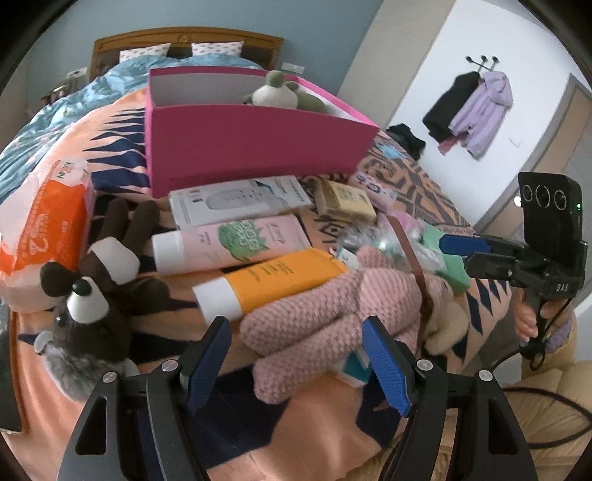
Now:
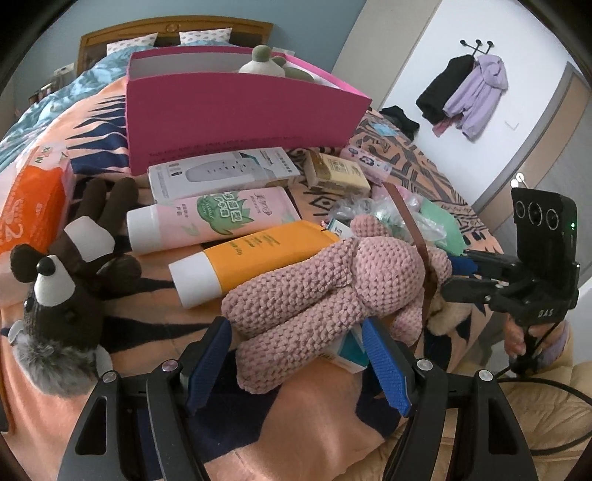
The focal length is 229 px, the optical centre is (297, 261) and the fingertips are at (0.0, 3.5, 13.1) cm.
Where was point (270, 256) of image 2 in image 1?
[285, 283]
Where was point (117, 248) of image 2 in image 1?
[141, 268]
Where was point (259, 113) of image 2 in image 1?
[274, 143]
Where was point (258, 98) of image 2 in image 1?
[273, 130]
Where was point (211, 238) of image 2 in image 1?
[230, 264]
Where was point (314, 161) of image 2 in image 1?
[324, 189]
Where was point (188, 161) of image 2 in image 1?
[208, 188]
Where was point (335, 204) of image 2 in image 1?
[342, 231]
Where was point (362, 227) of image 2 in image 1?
[367, 258]
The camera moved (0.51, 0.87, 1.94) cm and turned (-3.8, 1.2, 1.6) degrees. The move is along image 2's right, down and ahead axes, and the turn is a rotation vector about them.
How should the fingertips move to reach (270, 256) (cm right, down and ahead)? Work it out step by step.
In image 1: (285, 283)
Lens distortion: small
Without the rotation = (285, 283) rotated by (3.8, -1.2, -1.6) degrees = (281, 268)
Parallax in y = 268 - 256 = 12 px
Pixels from centre = 268 - 261 = 7 px
Depth = (focal length * move down - pixels from centre * move ahead) / parallax = (229 * 0.87 - 7 * 1.94) / 12 = (199.23 - 13.58) / 12 = 185.65 / 12 = 15.5 cm
Right of the camera = (x - centre x) * depth / focal length = (270 - 297) * 15.5 / 229 = -1.8 cm
Down from the camera = (y - centre y) * depth / focal length = (256 - 261) * 15.5 / 229 = -0.3 cm
From the fingertips = (right, down, depth) - fingertips = (-1.8, -0.3, 15.5) - (0.0, 3.5, 13.1) = (-1.8, -3.8, 2.4) cm
Would closing now pinch that exact spot? no
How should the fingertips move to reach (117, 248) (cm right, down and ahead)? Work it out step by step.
In image 1: (141, 268)
Lens distortion: too large to triangulate
Estimated depth ≈ 13.6 cm
Right of the camera ≈ -13.9 cm
Down from the camera ≈ -1.1 cm
From the fingertips = (right, down, depth) - fingertips = (-13.9, -1.1, 13.6) - (0.0, 3.5, 13.1) = (-13.9, -4.6, 0.5) cm
Would closing now pinch that exact spot? no
